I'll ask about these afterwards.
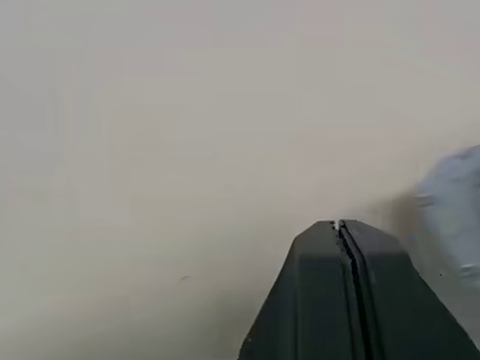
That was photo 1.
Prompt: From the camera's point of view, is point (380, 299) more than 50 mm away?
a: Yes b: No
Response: a

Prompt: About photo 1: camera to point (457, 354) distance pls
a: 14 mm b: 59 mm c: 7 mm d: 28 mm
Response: b

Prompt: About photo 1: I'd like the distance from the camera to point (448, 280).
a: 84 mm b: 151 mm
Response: b

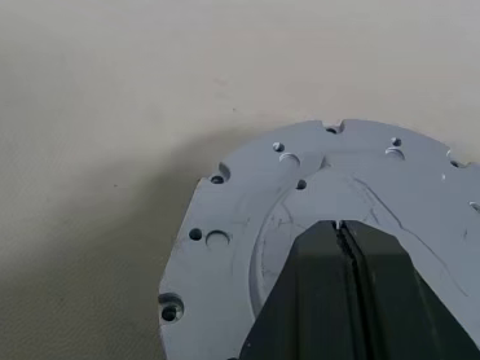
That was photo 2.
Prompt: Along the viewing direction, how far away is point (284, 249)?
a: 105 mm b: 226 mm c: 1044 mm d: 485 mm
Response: a

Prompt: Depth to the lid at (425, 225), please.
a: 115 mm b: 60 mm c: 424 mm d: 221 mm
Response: a

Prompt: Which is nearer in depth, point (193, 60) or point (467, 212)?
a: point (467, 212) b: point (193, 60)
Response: a

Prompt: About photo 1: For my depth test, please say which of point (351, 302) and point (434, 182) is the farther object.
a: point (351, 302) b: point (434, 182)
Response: b

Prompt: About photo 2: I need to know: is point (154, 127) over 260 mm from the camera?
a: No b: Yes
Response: a

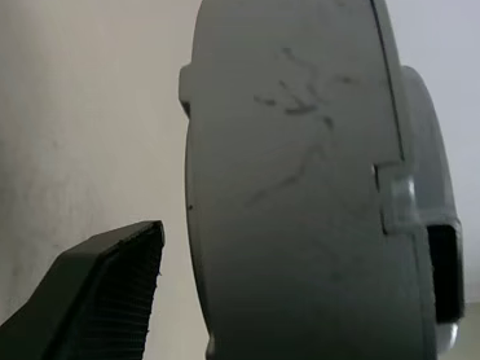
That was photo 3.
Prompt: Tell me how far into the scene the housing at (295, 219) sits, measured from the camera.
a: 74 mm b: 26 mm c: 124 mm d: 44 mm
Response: a

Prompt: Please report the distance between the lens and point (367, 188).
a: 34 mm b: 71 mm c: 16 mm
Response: b

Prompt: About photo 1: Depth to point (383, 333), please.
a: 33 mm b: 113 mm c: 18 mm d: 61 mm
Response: d

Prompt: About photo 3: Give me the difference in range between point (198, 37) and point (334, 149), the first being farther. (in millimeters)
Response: 20 mm

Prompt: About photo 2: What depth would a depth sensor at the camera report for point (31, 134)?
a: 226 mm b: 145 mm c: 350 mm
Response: b

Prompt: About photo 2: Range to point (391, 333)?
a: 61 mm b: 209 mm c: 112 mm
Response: a

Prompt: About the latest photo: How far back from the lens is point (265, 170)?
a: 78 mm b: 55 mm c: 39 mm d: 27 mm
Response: a

